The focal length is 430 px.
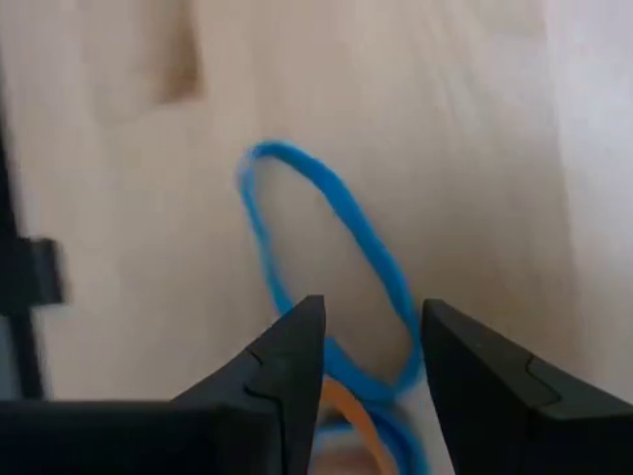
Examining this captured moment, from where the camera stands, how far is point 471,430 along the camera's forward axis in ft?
0.247

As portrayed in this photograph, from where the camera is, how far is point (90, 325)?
0.158m

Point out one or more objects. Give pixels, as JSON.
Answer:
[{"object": "orange band", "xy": [355, 409]}, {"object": "blue rubber band", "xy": [346, 217]}]

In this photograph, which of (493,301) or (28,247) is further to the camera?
(28,247)

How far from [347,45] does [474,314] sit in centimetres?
7.8

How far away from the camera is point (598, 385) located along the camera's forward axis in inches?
3.75

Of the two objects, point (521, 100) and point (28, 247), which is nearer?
point (521, 100)

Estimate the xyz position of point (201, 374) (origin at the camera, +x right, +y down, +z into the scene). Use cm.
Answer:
(-3.7, 4.4, 14.0)

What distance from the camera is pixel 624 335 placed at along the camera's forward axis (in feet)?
0.304

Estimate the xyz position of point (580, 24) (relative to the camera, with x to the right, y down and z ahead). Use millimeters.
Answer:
(59, -48, 92)

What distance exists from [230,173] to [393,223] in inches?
2.06

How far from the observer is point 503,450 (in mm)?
64

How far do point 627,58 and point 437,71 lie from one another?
0.041 m

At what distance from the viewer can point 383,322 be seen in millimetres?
115

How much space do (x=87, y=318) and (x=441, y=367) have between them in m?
0.130

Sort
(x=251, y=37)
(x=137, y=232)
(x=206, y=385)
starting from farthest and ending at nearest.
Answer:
(x=137, y=232) → (x=251, y=37) → (x=206, y=385)

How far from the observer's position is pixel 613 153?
0.300ft

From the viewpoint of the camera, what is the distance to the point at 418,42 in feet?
0.349
